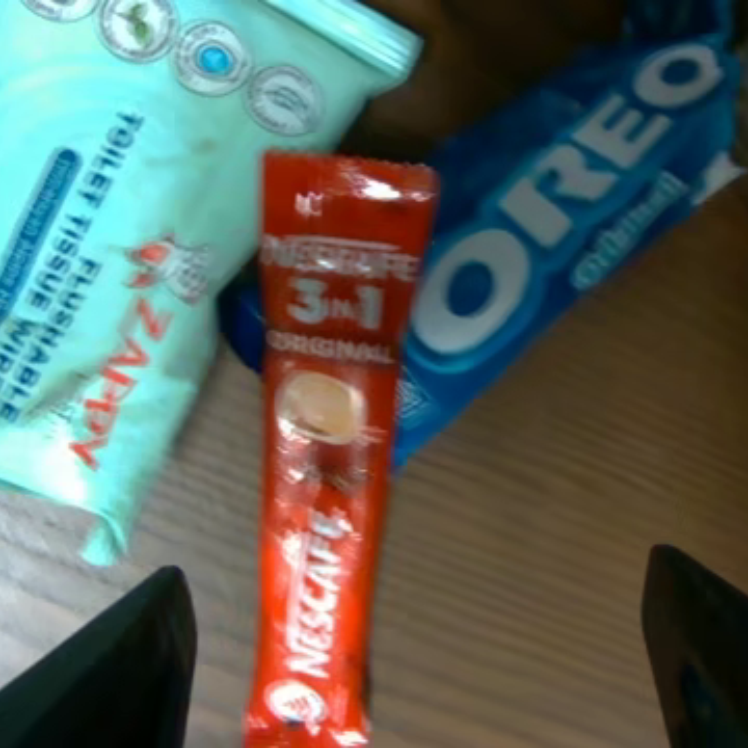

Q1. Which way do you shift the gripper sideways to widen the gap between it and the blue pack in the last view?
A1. left

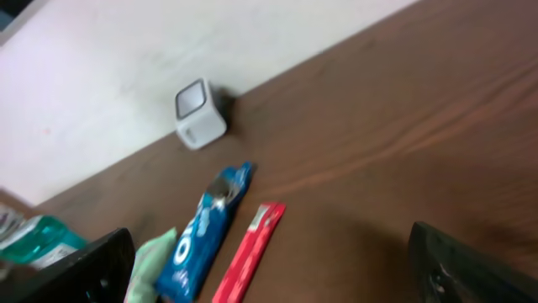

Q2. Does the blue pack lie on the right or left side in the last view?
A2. left

